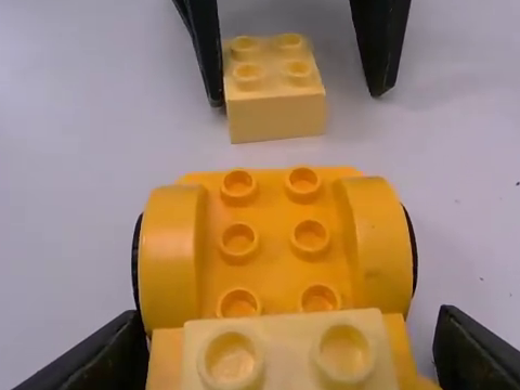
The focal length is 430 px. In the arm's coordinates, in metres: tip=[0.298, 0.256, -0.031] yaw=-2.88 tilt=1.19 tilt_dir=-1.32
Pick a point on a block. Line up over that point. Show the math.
Block: pixel (273, 87)
Going straight down, the gripper lands at: (291, 331)
Gap right in the image ~ -0.006 m
Gap up in the image ~ 0.077 m
Image right, in the arm's axes = (cos(yaw), sin(yaw)) = (cos(-2.88), sin(-2.88)) = (-0.966, -0.259)
Image up, in the arm's axes = (-sin(yaw), cos(yaw)) = (0.259, -0.966)
Move = gap right * image right + gap up * image up = -0.006 * (-0.966, -0.259) + 0.077 * (0.259, -0.966) = (0.026, -0.073) m
Target = tip + move = (0.298, 0.256) + (0.026, -0.073) = (0.324, 0.183) m
Length of the move = sqrt(0.026**2 + (-0.073)**2) = 0.077 m
Lined up before the move (within 0.02 m)? 0.077 >= 0.02, so no
